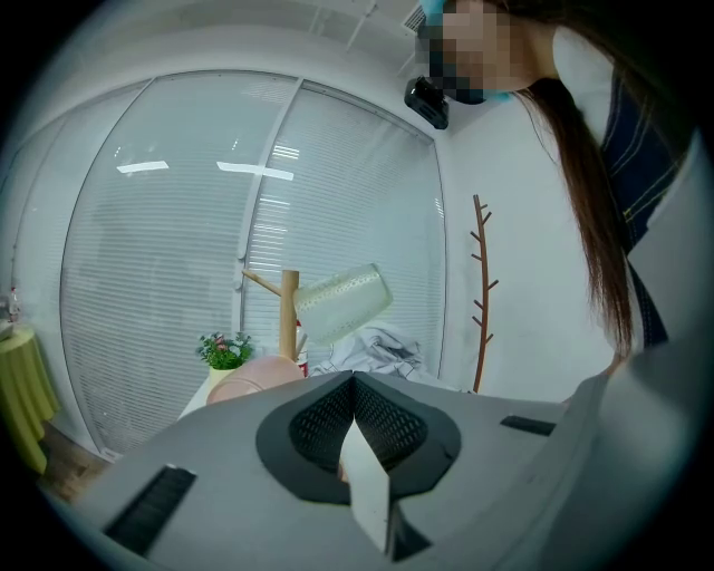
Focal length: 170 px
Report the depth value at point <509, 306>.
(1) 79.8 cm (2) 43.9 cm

1

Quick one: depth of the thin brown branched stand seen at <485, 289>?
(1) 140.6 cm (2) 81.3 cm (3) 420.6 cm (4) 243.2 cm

2

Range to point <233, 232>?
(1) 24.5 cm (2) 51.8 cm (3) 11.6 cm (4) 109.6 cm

2

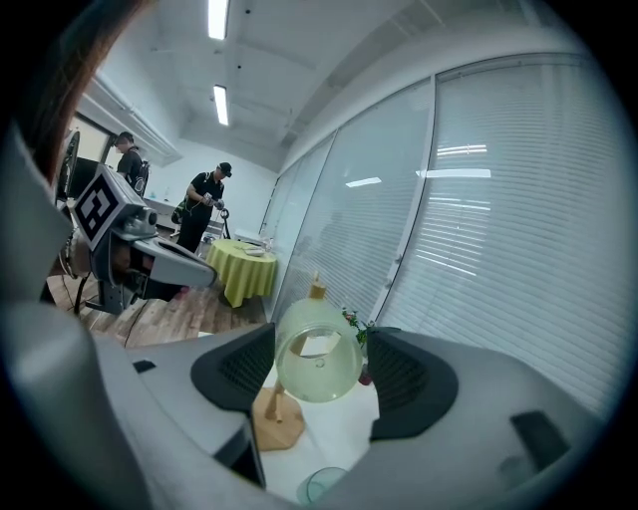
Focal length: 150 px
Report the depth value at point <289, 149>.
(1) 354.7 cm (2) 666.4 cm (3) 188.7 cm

1

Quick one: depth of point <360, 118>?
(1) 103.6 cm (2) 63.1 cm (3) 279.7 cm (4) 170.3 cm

1

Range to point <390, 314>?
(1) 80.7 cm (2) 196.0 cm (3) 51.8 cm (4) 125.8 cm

3

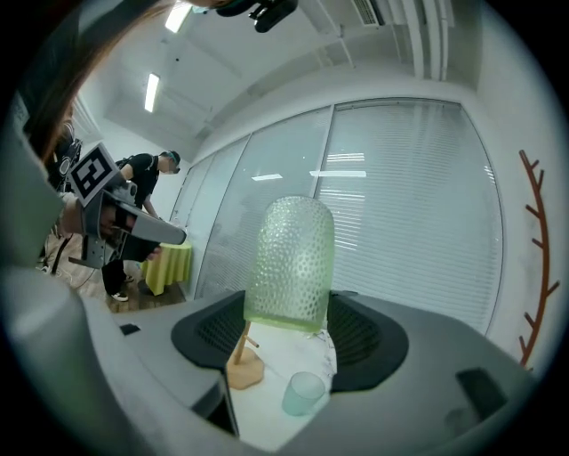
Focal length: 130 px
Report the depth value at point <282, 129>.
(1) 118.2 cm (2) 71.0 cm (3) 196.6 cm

1

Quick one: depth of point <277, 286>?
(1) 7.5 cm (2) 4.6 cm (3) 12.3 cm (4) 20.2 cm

1

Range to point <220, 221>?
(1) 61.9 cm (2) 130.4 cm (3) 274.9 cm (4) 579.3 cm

2

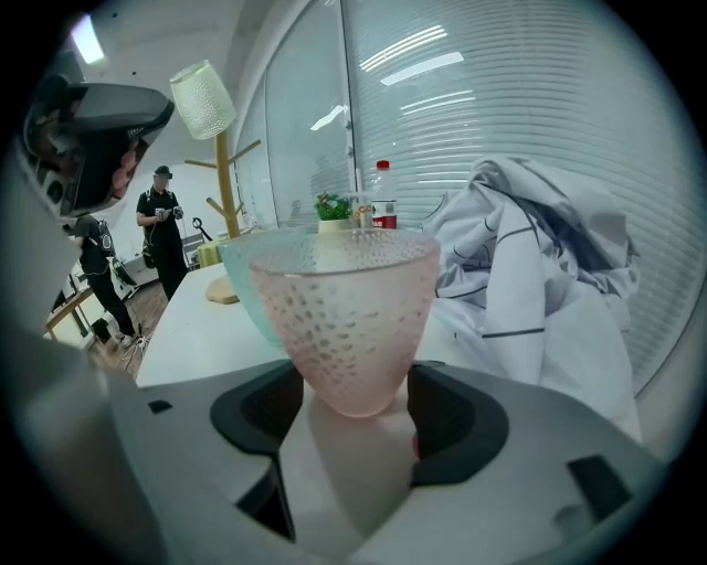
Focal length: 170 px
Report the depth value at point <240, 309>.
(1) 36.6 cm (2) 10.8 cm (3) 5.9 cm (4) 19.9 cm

4

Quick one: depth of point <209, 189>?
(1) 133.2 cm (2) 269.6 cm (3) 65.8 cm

2

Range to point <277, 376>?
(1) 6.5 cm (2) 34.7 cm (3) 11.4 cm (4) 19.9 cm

1

